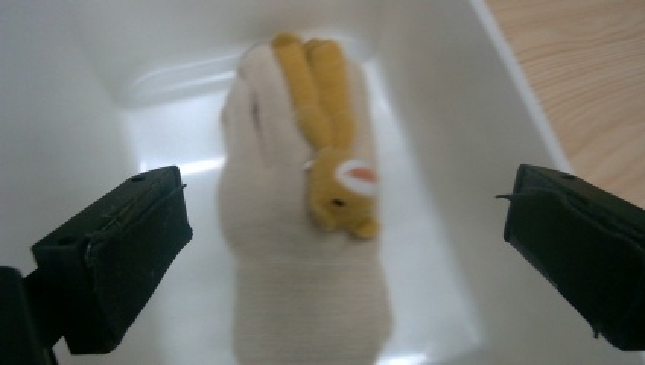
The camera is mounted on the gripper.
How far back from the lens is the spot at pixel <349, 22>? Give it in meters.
I'd estimate 0.258 meters.
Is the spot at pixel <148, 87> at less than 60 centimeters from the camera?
Yes
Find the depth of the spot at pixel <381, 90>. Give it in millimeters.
Looks like 247 millimeters.
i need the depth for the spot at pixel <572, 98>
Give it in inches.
Roughly 10.4 inches.
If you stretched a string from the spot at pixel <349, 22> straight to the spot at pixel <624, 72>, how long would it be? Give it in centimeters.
Roughly 23.7 centimeters.
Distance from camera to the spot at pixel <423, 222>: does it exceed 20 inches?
No
